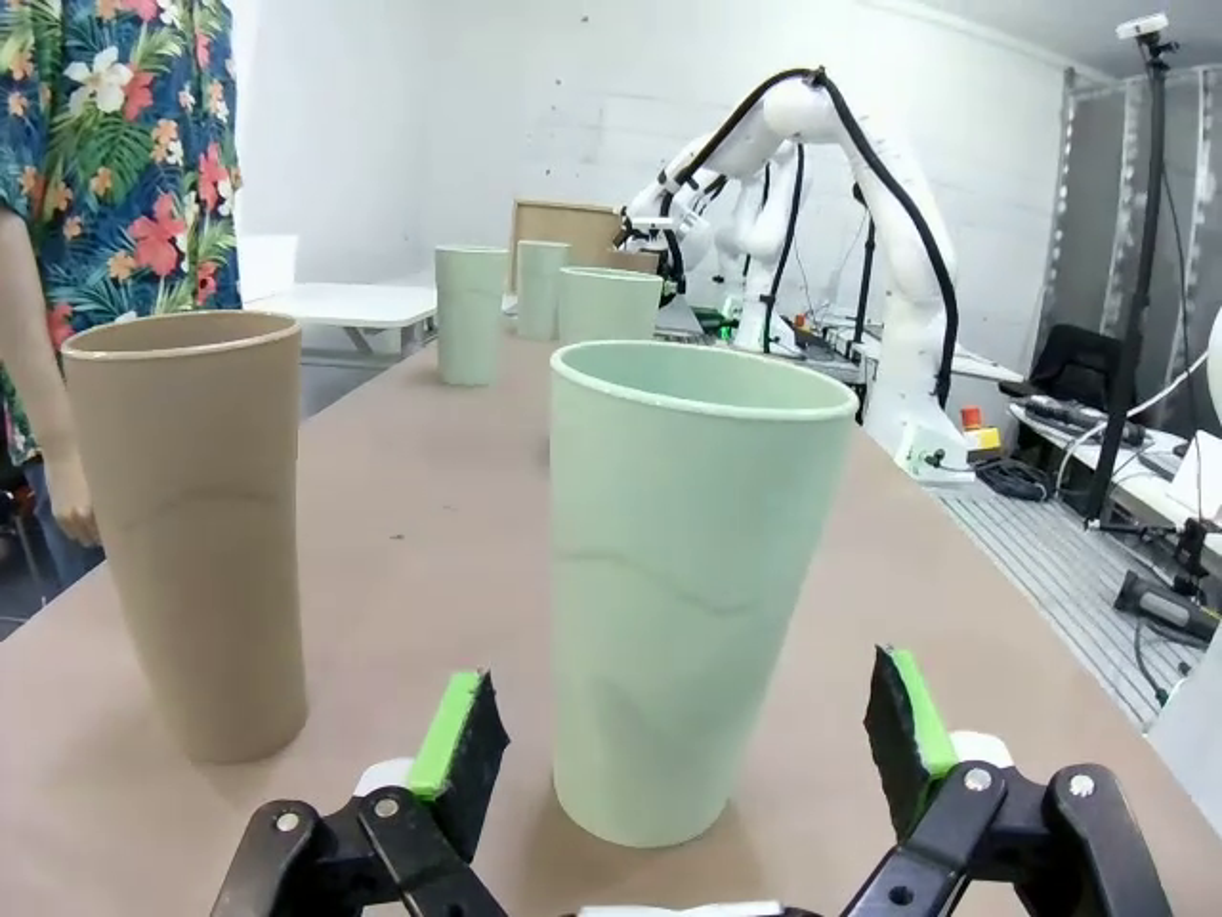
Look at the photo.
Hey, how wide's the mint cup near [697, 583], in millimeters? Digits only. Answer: 73
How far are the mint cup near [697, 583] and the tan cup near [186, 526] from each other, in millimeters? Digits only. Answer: 155
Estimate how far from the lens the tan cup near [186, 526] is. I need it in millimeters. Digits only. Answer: 186
